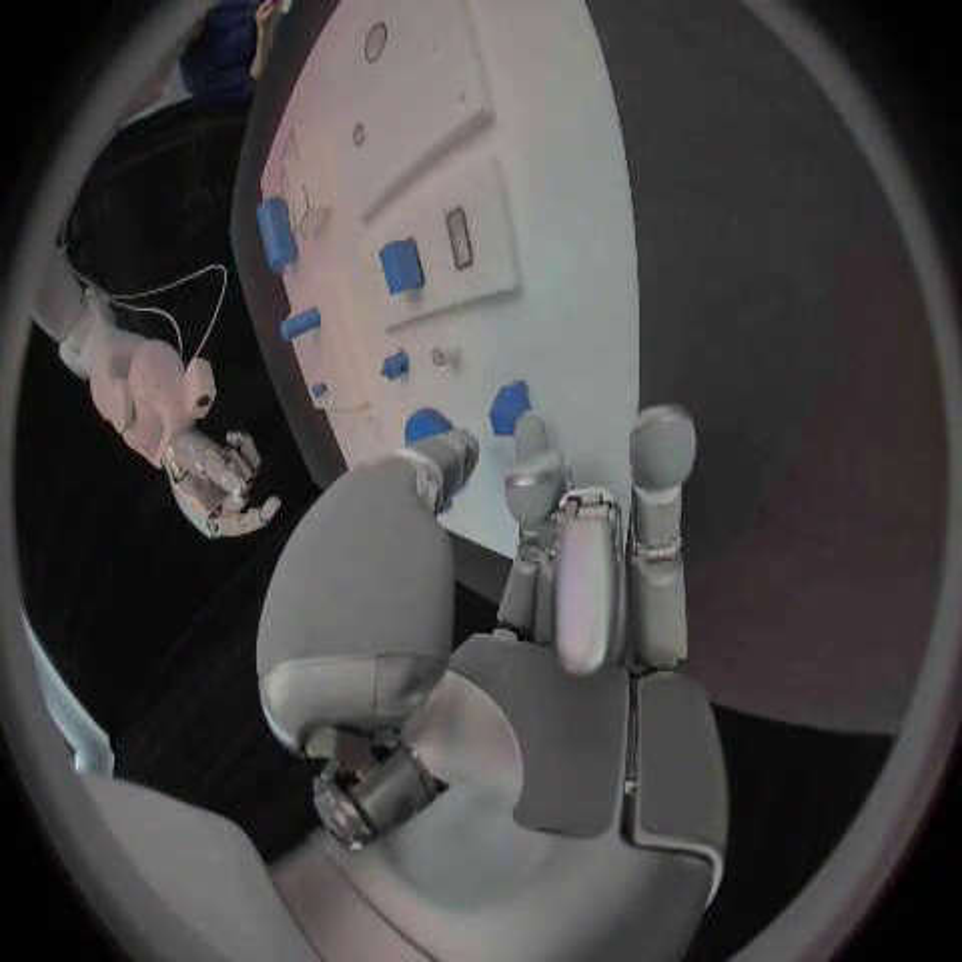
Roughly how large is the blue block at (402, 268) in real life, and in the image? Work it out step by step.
Physical size ≈ 2.4 cm
Opposite edges: (395, 241), (408, 291)
Size in the image = √((408 − 395)² + (291 − 241)²) = 52 px
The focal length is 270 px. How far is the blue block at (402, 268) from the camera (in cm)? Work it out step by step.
Depth = focal length × physical size / size in the image = 270 × 2.4 / 52 = 12.5 cm
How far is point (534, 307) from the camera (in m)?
0.119
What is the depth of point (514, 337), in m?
0.133
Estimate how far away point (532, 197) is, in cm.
9.1
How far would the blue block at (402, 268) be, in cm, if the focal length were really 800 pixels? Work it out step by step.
Depth = focal length × physical size / size in the image = 800 × 2.4 / 52 = 36.9 cm
